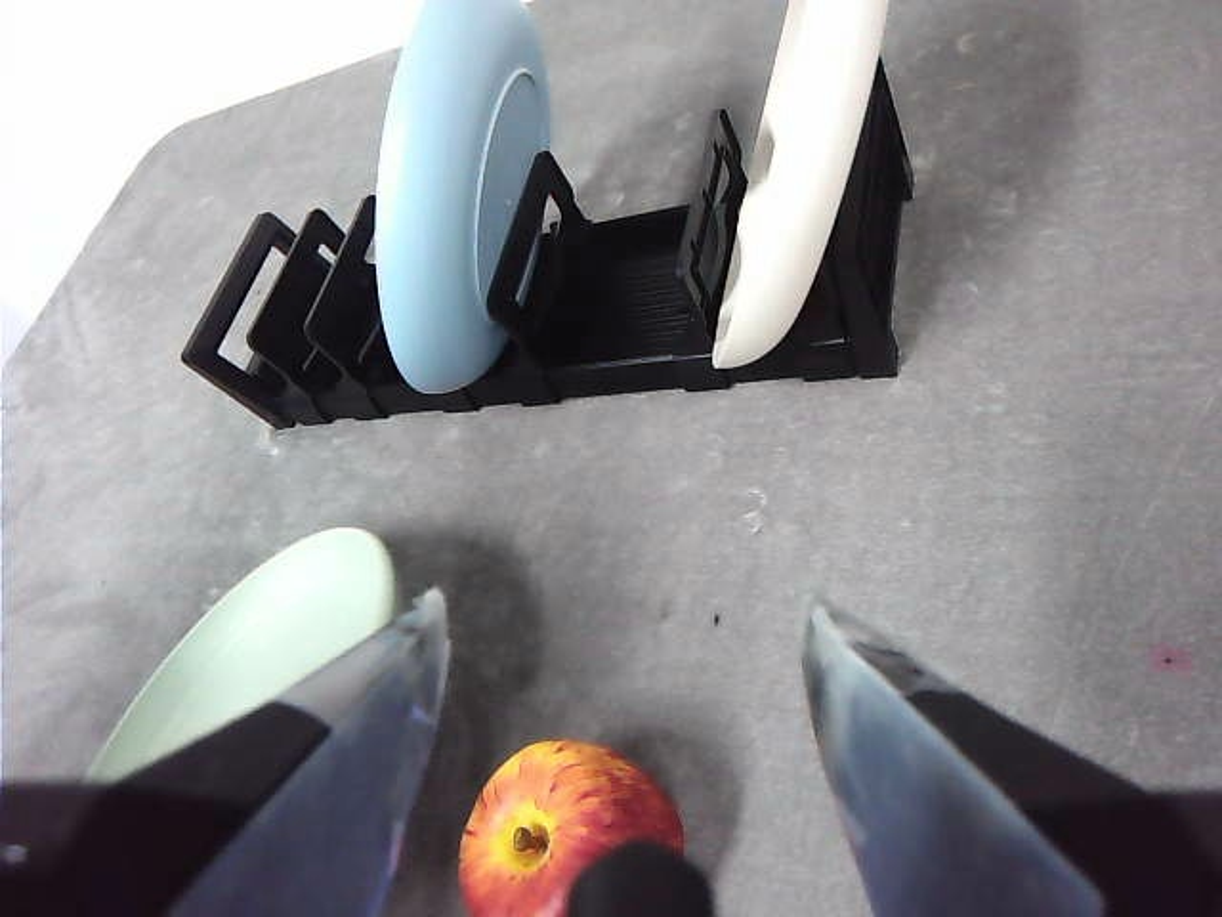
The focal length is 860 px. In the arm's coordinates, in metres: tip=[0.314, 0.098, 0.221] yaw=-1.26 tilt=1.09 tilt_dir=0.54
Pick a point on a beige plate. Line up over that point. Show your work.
Beige plate: pixel (802, 170)
Spot straight below the gripper: (875, 898)
Gap right in the picture ≈ 0.037 m (measured in the arm's xy plane; from this camera angle, the point appears left of the landing spot)
Gap up in the picture ≈ 0.170 m
Picture right, in the arm's axes = (cos(yaw), sin(yaw)) = (cos(-1.26), sin(-1.26)) = (0.306, -0.952)
Picture up, in the arm's axes = (-sin(yaw), cos(yaw)) = (0.952, 0.306)
Move = gap right * picture right + gap up * picture up = 0.037 * (0.306, -0.952) + 0.170 * (0.952, 0.306) = (0.173, 0.017) m
New position = tip + move = (0.314, 0.098) + (0.173, 0.017) = (0.487, 0.115) m
Length of the move = sqrt(0.173^2 + 0.017^2) = 0.174 m
Lined up before the move (within 0.02 m)? 0.174 >= 0.02, so no
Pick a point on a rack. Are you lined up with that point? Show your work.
Rack: pixel (590, 318)
Spot straight below the gripper: (875, 898)
Gap right in the picture ≈ -0.099 m
Gap up in the picture ≈ 0.292 m
Picture right, in the arm's axes = (cos(yaw), sin(yaw)) = (cos(-1.26), sin(-1.26)) = (0.306, -0.952)
Picture up, in the arm's axes = (-sin(yaw), cos(yaw)) = (0.952, 0.306)
Move = gap right * picture right + gap up * picture up = -0.099 * (0.306, -0.952) + 0.292 * (0.952, 0.306) = (0.248, 0.184) m
New position = tip + move = (0.314, 0.098) + (0.248, 0.184) = (0.562, 0.282) m
Length of the move = sqrt(0.248^2 + 0.184^2) = 0.309 m
Lined up (within 0.02 m)? 0.309 >= 0.02, so no
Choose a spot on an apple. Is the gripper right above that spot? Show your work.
Apple: pixel (568, 830)
Spot straight below the gripper: (875, 898)
Gap right in the picture ≈ -0.082 m
Gap up in the picture ≈ 0.014 m
Picture right, in the arm's axes = (cos(yaw), sin(yaw)) = (cos(-1.26), sin(-1.26)) = (0.306, -0.952)
Picture up, in the arm's axes = (-sin(yaw), cos(yaw)) = (0.952, 0.306)
Move = gap right * picture right + gap up * picture up = -0.082 * (0.306, -0.952) + 0.014 * (0.952, 0.306) = (-0.012, 0.082) m
New position = tip + move = (0.314, 0.098) + (-0.012, 0.082) = (0.302, 0.180) m
Length of the move = sqrt((-0.012)^2 + 0.082^2) = 0.083 m
Lined up (within 0.02 m)? 0.083 >= 0.02, so no
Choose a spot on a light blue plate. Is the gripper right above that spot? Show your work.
Light blue plate: pixel (461, 190)
Spot straight below the gripper: (875, 898)
Gap right in the picture ≈ -0.095 m
Gap up in the picture ≈ 0.236 m
Picture right, in the arm's axes = (cos(yaw), sin(yaw)) = (cos(-1.26), sin(-1.26)) = (0.306, -0.952)
Picture up, in the arm's axes = (-sin(yaw), cos(yaw)) = (0.952, 0.306)
Move = gap right * picture right + gap up * picture up = -0.095 * (0.306, -0.952) + 0.236 * (0.952, 0.306) = (0.196, 0.163) m
New position = tip + move = (0.314, 0.098) + (0.196, 0.163) = (0.510, 0.261) m
Length of the move = sqrt(0.196^2 + 0.163^2) = 0.255 m
Lined up (within 0.02 m)? 0.255 >= 0.02, so no
